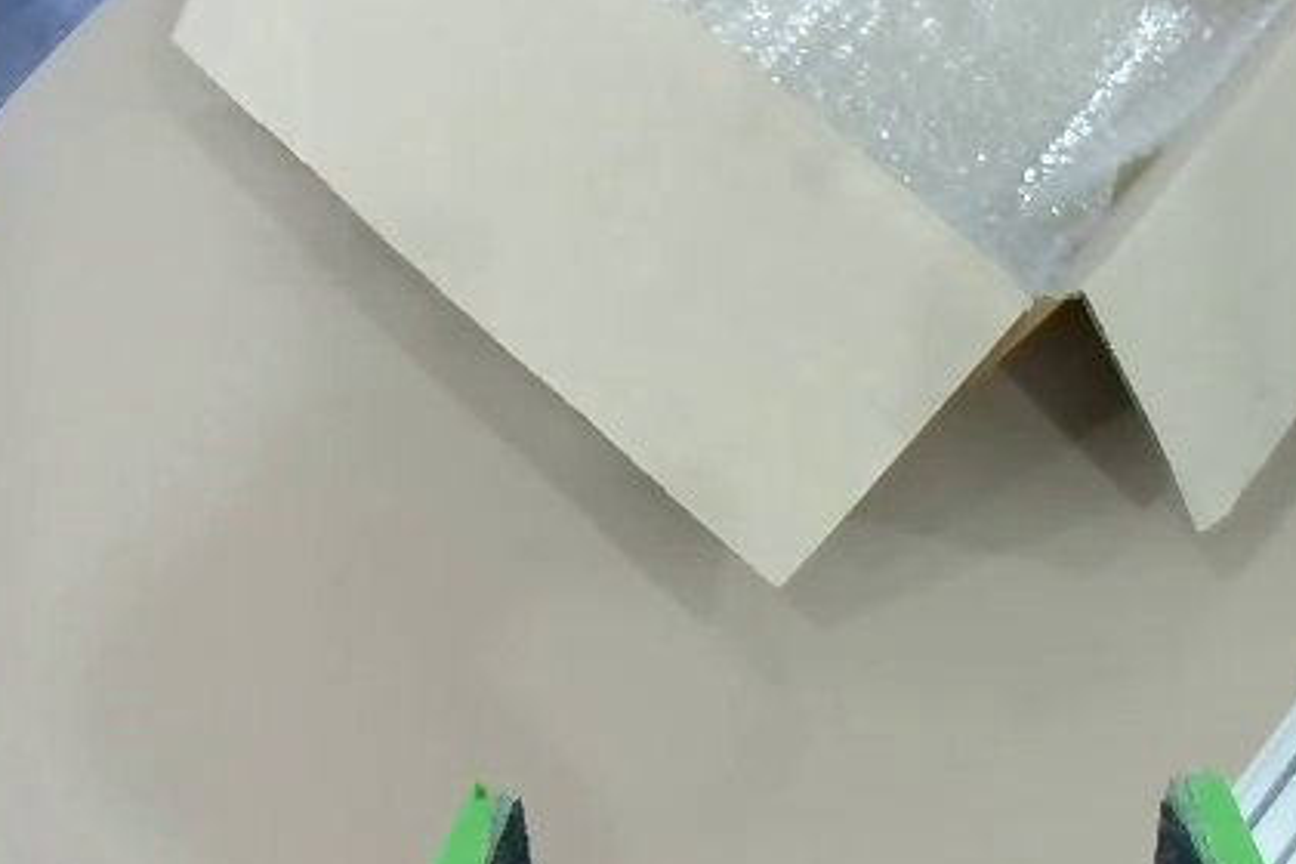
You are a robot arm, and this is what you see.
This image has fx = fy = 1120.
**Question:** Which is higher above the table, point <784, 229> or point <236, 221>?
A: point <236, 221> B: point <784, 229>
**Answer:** B

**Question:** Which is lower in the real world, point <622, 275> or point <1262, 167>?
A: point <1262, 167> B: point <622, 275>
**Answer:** B

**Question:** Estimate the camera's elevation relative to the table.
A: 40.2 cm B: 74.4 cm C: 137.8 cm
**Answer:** A

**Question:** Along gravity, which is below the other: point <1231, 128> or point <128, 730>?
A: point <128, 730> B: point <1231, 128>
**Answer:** A

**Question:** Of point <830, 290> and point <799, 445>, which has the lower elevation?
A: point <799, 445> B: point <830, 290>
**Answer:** A

